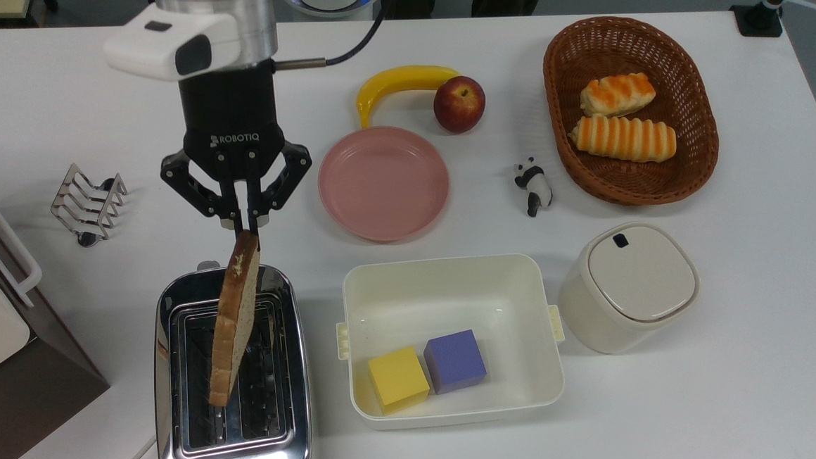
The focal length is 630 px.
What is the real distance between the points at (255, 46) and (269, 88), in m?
0.041
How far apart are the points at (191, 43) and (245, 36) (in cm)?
4.5
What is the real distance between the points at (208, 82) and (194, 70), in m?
0.036
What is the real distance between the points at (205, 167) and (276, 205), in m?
0.071
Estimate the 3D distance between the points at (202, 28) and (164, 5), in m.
0.042
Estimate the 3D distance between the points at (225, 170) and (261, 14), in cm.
13.4
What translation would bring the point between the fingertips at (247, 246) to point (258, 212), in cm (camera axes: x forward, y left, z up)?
-3.1, -1.6, 3.1
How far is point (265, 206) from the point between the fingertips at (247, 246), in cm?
5.0
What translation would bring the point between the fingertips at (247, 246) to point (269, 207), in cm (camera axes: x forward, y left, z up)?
-2.5, -2.4, 3.6
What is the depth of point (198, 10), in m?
0.437
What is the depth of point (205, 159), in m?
0.528
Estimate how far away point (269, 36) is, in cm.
47.4
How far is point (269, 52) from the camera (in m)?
0.479
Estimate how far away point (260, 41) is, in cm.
46.6
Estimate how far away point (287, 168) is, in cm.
55.7
